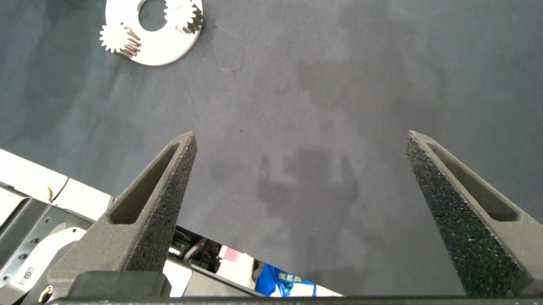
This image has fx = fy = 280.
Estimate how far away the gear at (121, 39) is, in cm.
36.2
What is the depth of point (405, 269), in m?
0.360
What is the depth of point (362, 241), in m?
0.365
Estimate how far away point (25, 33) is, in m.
0.407
